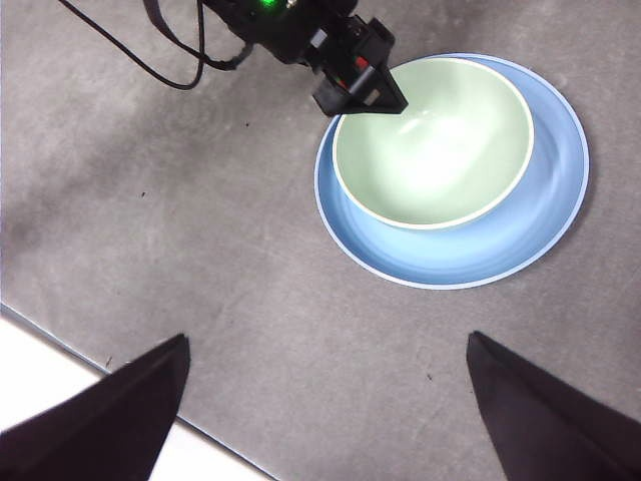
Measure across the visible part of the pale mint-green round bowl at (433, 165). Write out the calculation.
Physical size ≈ 13.2 cm
Edges: (366, 211), (506, 79)
Size in pixels = √((506 − 366)² + (211 − 79)²) = 192 px
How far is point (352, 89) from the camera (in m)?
0.307
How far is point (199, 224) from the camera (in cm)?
41.1
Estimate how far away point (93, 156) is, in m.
0.476
